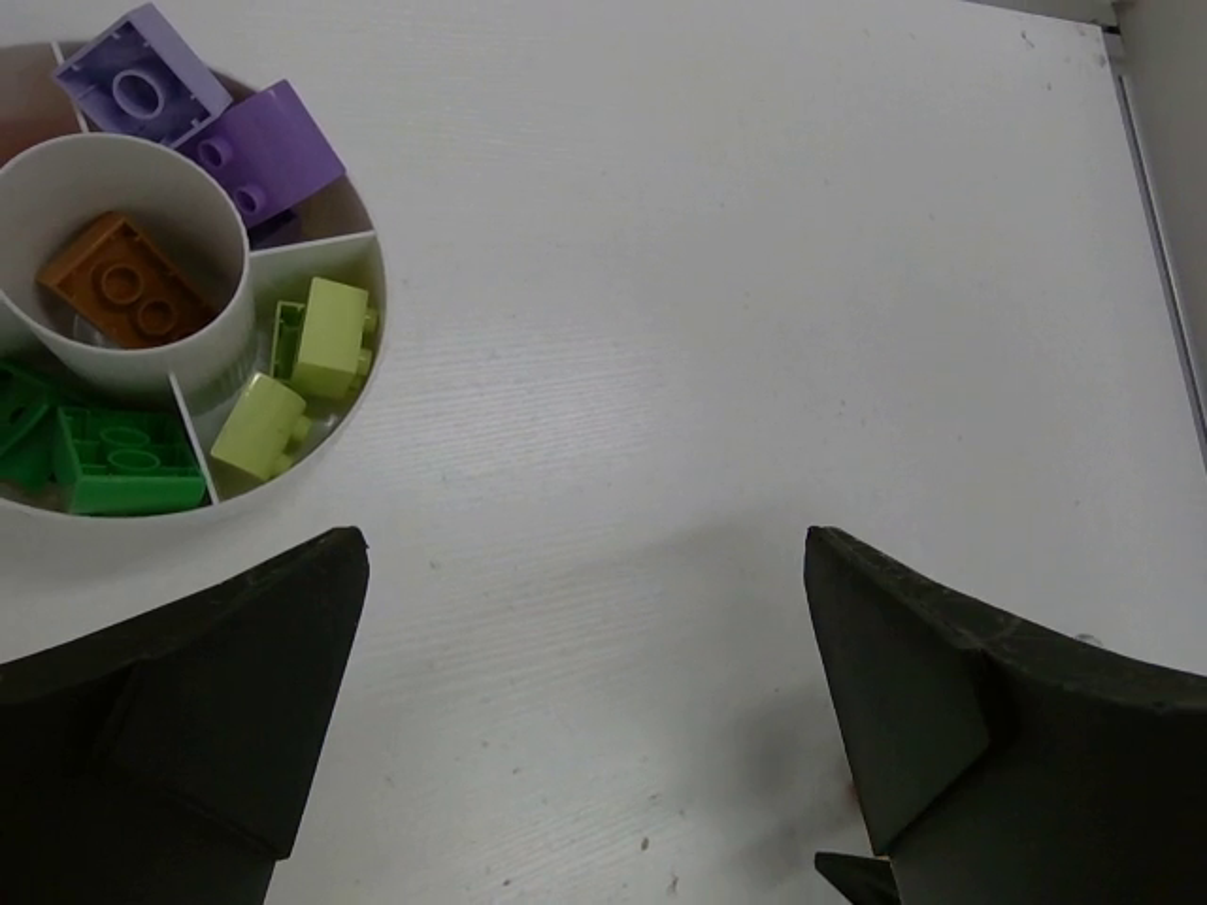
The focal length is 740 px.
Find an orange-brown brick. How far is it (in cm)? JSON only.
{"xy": [110, 274], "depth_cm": 23.2}
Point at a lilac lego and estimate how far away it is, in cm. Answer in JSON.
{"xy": [140, 83], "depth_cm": 21.7}
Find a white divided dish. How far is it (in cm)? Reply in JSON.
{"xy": [65, 174], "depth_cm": 20.1}
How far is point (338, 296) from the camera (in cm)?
25.4
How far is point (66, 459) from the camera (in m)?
0.207
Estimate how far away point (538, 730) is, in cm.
34.7
